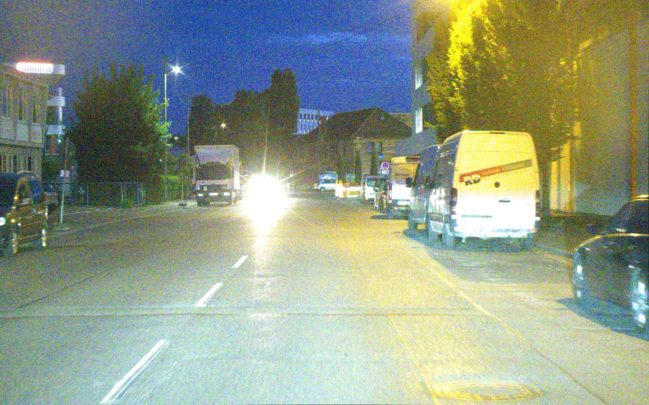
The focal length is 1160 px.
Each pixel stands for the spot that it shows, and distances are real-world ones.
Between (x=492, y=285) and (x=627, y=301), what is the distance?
4.67 metres

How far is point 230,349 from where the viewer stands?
10.3m

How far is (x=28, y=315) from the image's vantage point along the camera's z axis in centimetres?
1296

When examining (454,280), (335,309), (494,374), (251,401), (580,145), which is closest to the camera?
(251,401)

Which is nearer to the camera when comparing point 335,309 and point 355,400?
point 355,400

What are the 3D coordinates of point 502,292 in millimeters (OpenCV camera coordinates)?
(2439, 1269, 15641)

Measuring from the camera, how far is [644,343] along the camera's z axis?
10.8 m

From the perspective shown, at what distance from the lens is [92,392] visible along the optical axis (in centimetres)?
807

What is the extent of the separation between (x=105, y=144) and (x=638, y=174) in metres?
46.6

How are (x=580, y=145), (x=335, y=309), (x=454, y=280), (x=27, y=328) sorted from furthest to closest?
(x=580, y=145) > (x=454, y=280) > (x=335, y=309) > (x=27, y=328)

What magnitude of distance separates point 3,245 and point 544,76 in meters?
19.9

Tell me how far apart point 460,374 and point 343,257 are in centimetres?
1351

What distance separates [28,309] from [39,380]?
509cm

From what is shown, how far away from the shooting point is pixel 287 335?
11.0m

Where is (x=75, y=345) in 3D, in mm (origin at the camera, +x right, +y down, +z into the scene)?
(-2232, 1326, 10470)

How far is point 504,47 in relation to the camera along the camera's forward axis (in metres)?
39.2

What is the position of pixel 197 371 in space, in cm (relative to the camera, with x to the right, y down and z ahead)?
(-97, 134, 901)

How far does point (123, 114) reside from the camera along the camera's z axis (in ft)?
244

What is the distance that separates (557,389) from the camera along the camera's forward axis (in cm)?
837

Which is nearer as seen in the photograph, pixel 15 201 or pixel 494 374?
pixel 494 374

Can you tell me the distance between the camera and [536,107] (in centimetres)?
3816

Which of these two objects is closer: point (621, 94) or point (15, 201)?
point (15, 201)

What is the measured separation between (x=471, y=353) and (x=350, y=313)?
3.09 meters
